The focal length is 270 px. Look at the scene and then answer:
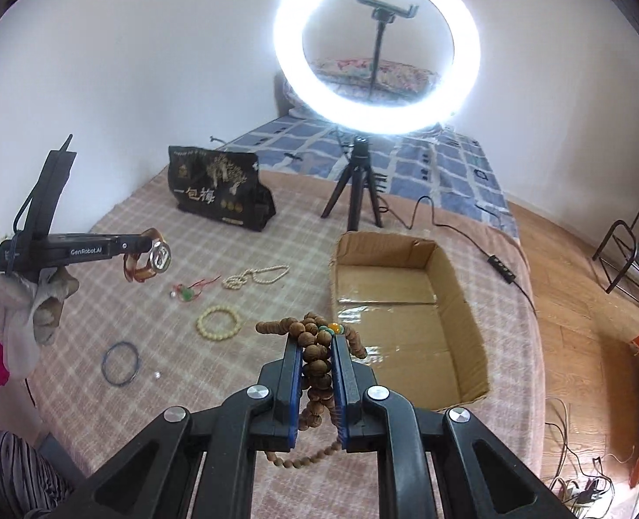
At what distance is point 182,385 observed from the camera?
0.28 m

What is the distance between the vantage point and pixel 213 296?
1.258 ft

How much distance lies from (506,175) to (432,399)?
5.494 ft

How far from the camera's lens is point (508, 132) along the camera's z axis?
118.1 centimetres

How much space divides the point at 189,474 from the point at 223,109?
3.403 feet

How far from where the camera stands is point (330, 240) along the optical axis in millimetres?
489

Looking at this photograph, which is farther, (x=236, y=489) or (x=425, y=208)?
(x=425, y=208)

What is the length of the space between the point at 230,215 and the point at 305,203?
0.17 metres

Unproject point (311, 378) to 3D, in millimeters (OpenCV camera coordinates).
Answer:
(-3, 51, 108)

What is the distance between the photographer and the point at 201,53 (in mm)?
603

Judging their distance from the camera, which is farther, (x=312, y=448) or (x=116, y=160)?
(x=116, y=160)

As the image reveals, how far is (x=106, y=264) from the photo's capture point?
0.41 m

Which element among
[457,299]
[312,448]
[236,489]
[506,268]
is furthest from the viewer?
[506,268]

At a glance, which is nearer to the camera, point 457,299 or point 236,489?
point 236,489

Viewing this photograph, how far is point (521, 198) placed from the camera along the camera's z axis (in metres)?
1.39

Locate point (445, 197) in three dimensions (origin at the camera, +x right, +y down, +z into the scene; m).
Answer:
(0.351, -0.175, 0.680)

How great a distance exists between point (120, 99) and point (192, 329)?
600mm

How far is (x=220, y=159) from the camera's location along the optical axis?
43.8cm

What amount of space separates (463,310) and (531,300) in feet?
0.87

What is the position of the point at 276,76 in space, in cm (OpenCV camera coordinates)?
(-19.4, -86.1, 103.9)

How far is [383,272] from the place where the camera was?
431 mm

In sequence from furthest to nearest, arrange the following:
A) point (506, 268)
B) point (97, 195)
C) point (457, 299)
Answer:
point (97, 195), point (506, 268), point (457, 299)

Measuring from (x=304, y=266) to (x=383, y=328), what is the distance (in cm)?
16.4
